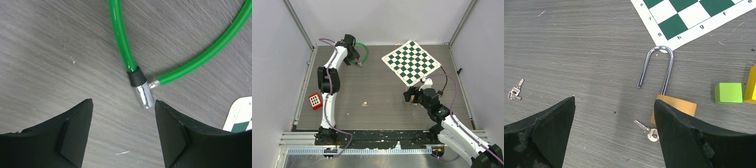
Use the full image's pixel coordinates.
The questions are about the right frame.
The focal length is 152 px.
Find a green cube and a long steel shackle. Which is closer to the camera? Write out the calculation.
Green cube: at (729, 93), depth ≈ 19.0 cm
Long steel shackle: at (669, 69), depth ≈ 23.9 cm
Comparison: 19.0 < 23.9
Answer: green cube
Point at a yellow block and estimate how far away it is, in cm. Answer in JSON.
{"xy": [755, 84], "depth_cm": 18.4}
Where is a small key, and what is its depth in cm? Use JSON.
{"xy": [645, 129], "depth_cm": 23.6}
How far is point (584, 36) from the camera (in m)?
0.317
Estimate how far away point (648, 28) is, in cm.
27.1
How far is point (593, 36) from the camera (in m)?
0.309
